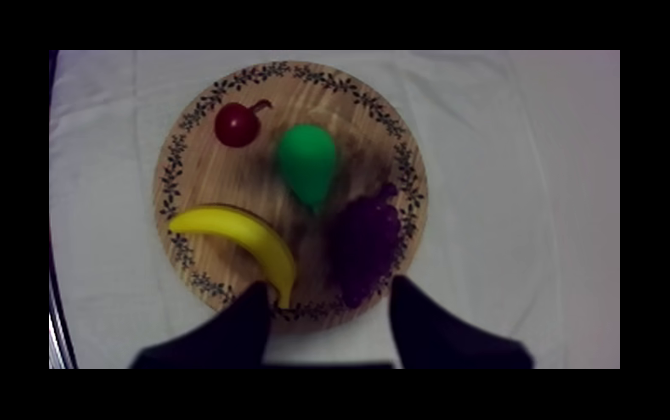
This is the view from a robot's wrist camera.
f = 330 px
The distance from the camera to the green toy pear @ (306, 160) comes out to 318 millimeters.
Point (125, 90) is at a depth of 323 millimeters.
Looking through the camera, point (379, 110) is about 374 millimeters away.
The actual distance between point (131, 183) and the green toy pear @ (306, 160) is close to 205 millimeters.
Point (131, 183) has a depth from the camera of 319 millimeters.
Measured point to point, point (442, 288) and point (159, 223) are 332 millimeters apart.
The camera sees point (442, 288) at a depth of 375 millimeters.
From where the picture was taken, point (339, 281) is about 340 millimeters away.
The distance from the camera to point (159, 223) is 315 millimeters.
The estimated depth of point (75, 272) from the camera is 294 millimeters.
